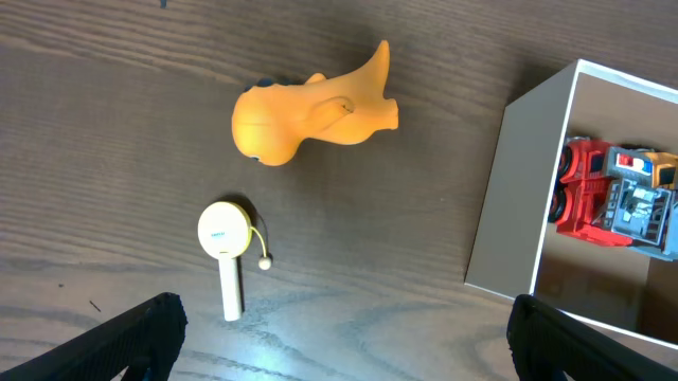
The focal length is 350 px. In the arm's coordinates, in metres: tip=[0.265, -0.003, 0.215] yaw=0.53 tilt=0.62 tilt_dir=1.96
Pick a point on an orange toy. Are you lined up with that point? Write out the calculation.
Orange toy: at (333, 110)
Where the gripper would land if lowered vertically: (315, 264)
Offset right in the picture ≈ 0.009 m
Offset up in the picture ≈ 0.118 m
Picture right, in the arm's axes = (cos(yaw), sin(yaw)) = (cos(0.53), sin(0.53)) = (0.863, 0.506)
Picture up, in the arm's axes = (-sin(yaw), cos(yaw)) = (-0.506, 0.863)
Move = offset right × picture right + offset up × picture up = 0.009 × (0.863, 0.506) + 0.118 × (-0.506, 0.863) = (-0.052, 0.106) m
Goal = tip + move = (0.265, -0.003) + (-0.052, 0.106) = (0.213, 0.103) m
Length of the move = √((-0.052)² + 0.106²) = 0.118 m
Lined up (within 0.02 m)? 0.118 ≥ 0.02, so no
